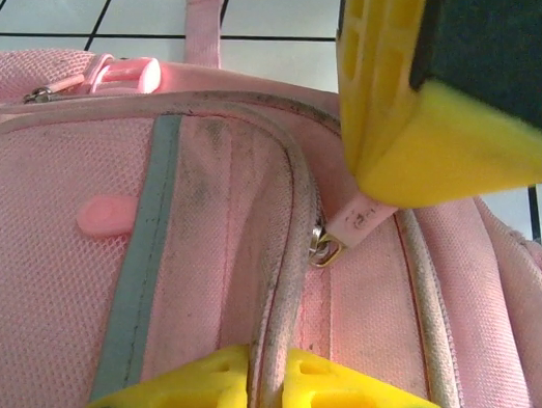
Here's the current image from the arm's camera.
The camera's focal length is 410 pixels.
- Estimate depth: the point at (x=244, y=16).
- The point at (x=244, y=16) sits about 307 millimetres away.
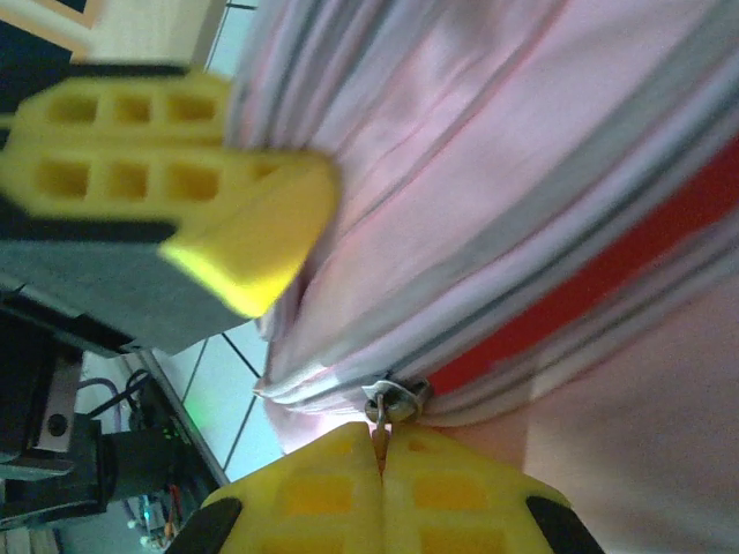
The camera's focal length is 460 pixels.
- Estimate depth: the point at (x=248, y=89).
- The point at (x=248, y=89) sits about 89 millimetres away.
